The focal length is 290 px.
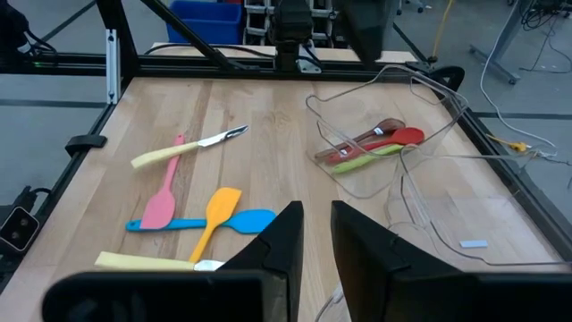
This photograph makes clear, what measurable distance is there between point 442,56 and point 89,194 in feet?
11.587

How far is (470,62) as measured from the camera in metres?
3.057

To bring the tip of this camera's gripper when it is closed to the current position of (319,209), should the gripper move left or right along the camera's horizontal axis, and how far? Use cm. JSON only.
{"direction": "right", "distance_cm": 3.9}

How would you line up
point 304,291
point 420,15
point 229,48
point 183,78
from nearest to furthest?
1. point 304,291
2. point 183,78
3. point 229,48
4. point 420,15

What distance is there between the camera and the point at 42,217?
15.51 inches

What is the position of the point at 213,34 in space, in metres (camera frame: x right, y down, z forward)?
(-0.538, -0.940, 2.096)

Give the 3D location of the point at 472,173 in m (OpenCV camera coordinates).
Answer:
(0.333, 0.018, 0.519)

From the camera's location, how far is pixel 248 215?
0.421 meters

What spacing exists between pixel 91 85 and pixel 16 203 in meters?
2.208

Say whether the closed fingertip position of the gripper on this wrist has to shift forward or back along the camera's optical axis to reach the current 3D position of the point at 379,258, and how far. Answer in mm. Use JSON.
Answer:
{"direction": "back", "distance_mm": 45}

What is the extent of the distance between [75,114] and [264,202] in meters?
2.027

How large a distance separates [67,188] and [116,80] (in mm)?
267

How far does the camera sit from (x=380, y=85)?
2.367 feet

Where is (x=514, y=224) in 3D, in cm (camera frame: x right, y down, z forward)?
(35.2, 9.3, 44.6)

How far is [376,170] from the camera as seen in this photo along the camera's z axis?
51.1 cm

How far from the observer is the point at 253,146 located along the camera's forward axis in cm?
53.4

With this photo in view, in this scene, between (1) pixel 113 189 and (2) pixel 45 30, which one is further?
(2) pixel 45 30

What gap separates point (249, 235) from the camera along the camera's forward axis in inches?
15.85

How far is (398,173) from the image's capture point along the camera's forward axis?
20.12 inches

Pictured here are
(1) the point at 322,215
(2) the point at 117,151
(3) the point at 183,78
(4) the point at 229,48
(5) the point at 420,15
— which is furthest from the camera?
(5) the point at 420,15

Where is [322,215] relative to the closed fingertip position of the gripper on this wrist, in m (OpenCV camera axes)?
(0.042, 0.058, 0.327)

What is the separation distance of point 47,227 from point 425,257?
0.485 meters

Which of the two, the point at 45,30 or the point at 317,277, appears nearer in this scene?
the point at 317,277

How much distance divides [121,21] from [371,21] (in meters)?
0.527

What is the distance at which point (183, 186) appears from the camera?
455mm

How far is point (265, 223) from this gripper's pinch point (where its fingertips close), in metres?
0.316
